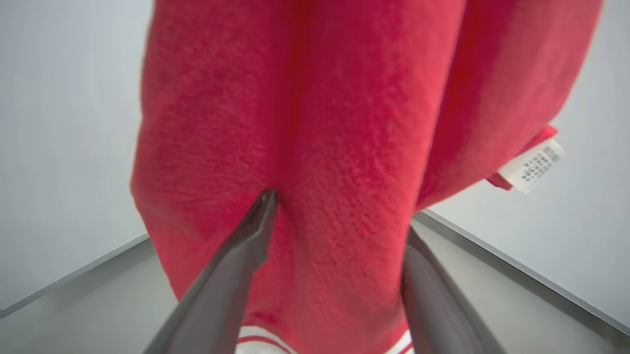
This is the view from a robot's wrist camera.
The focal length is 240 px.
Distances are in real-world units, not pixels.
Query: Length of the straight line joining point x=127, y=258 and point x=242, y=249? Tell me briefly.
Result: Roughly 66.0 cm in a straight line.
Query: How far away from the viewer does point x=498, y=277 sit? Tell me briefly.
Result: About 61.1 cm.
Query: Let me know the depth of point x=130, y=318. Tell me briefly.
Result: Close to 46.7 cm.
